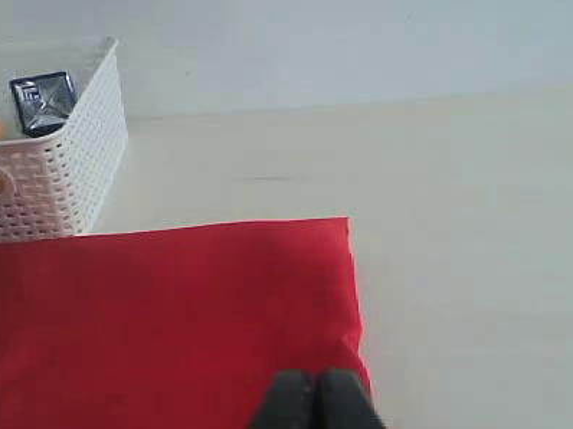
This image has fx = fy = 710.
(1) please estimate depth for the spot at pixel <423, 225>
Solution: About 0.494 meters
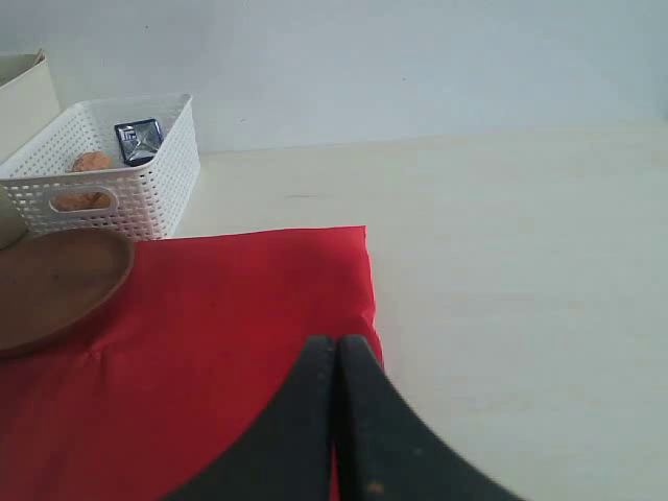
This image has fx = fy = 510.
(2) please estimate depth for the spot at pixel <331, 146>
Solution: About 0.681 meters
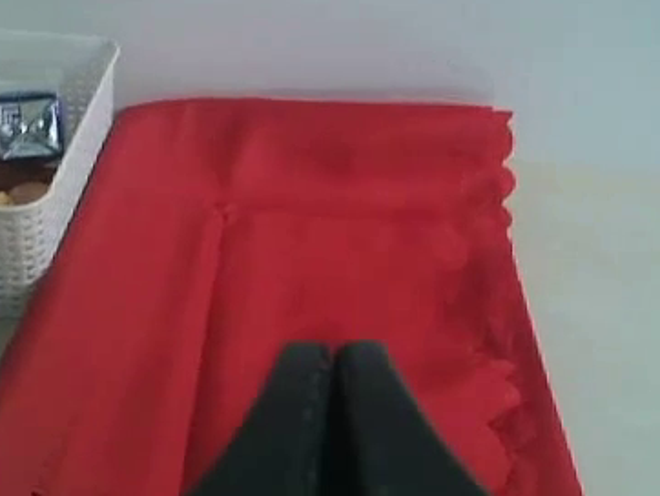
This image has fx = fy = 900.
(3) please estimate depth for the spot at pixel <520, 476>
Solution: About 0.472 meters
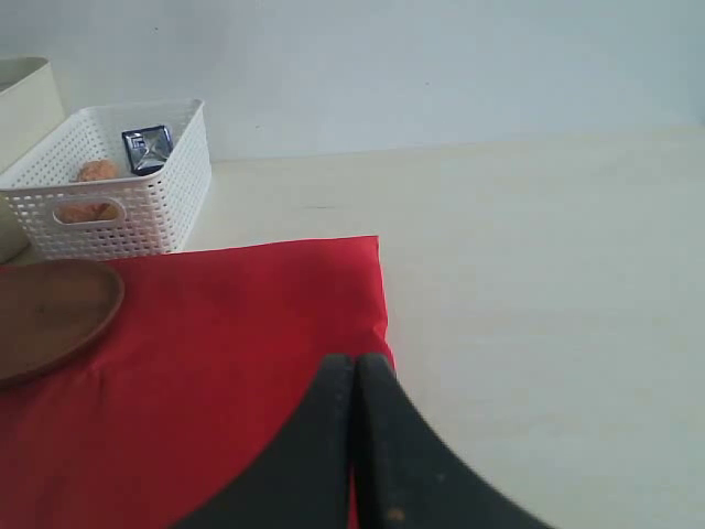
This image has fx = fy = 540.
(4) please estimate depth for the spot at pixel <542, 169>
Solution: About 0.609 meters
